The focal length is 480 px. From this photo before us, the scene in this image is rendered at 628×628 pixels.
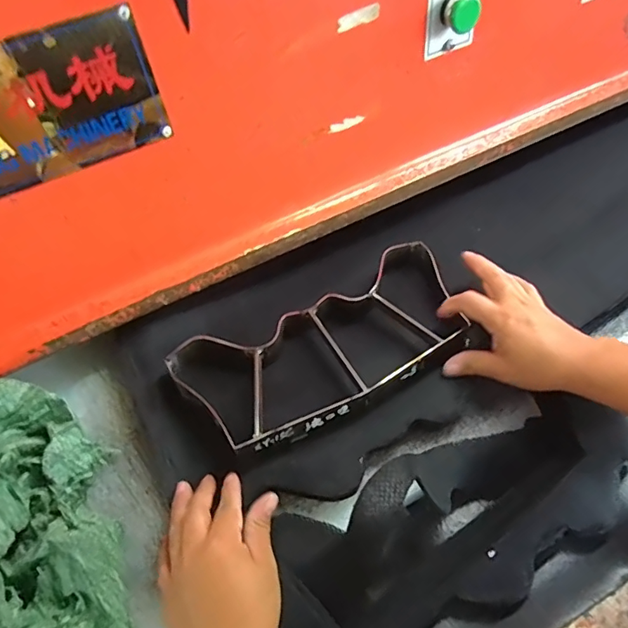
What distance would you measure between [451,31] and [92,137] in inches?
13.88

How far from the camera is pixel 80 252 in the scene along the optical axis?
1.486ft

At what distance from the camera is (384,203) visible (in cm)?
57.1

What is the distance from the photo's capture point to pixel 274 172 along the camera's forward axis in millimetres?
495

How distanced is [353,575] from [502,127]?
54.2 cm

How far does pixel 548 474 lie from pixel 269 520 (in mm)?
250

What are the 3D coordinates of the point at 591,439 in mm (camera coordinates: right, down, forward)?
(249, 113, 435)

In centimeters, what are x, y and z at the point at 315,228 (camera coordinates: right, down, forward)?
(0.2, -9.7, 55.1)

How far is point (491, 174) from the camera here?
807 millimetres

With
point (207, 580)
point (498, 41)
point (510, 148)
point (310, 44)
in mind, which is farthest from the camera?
point (510, 148)

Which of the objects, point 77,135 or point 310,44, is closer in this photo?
point 77,135

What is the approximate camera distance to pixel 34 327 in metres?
0.478

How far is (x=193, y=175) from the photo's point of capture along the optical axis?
45.4 centimetres

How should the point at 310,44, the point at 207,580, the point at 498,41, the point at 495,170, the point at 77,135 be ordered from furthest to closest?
the point at 495,170
the point at 498,41
the point at 310,44
the point at 77,135
the point at 207,580

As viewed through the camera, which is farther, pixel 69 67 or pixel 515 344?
pixel 515 344

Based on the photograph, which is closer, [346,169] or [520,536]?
[520,536]

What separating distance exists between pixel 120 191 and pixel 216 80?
12.9cm

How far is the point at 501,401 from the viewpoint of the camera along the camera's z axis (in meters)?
0.472

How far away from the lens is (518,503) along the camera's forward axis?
42.3 cm

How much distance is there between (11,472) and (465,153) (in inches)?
23.28

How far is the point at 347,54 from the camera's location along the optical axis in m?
0.450

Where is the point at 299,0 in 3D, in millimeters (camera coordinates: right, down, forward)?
(-12, -257, 397)

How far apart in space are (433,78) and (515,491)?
41.6 cm
